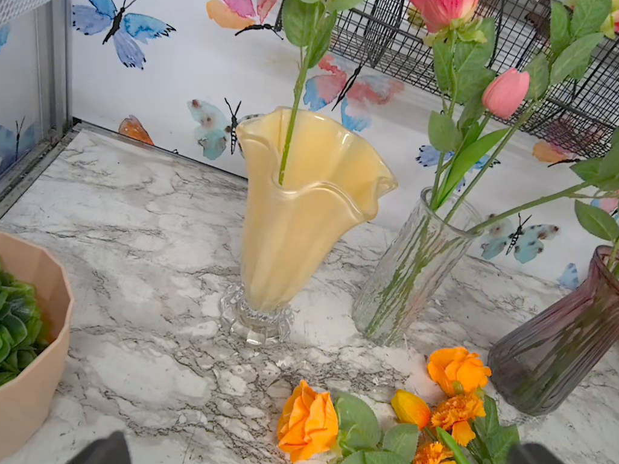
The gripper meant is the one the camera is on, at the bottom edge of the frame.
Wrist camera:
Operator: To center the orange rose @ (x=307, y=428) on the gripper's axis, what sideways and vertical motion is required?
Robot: Left by 0.3 inches / down by 9.1 inches
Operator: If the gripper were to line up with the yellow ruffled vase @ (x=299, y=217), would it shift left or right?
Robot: Left
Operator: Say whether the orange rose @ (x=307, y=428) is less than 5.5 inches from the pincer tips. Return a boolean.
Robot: False
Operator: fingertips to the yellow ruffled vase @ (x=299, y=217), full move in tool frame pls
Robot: Left by 0.5 inches / down by 2.1 inches / forward by 9.4 inches
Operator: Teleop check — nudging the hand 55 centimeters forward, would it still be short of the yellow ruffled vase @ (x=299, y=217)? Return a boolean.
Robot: False
